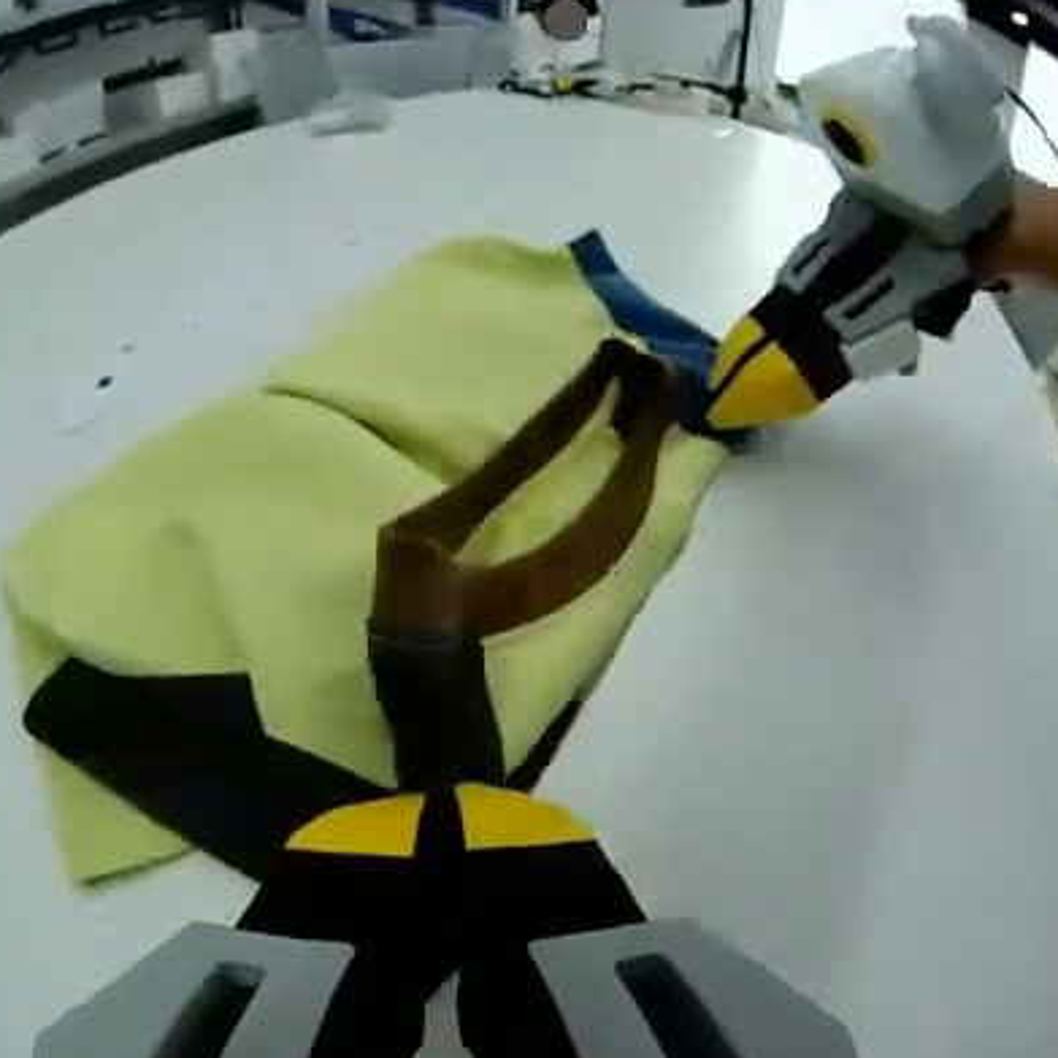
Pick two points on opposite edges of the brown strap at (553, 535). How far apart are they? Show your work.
Physical span ≈ 5.5 cm
Edges: (488, 457), (594, 584)
Span in pixels = √((594 − 488)² + (584 − 457)²) = 165 px
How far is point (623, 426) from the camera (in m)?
0.215
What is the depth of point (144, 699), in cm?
13.7
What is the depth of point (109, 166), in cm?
164.2
